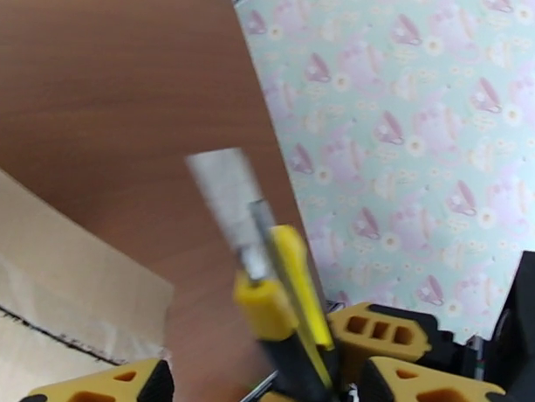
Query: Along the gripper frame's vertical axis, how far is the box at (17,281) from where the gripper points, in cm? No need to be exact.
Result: 3 down
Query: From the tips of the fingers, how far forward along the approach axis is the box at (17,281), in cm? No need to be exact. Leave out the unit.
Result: 6
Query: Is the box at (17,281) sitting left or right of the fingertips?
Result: left
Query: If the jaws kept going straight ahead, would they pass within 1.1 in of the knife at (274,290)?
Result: yes
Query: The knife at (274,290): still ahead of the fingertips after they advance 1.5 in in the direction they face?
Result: no
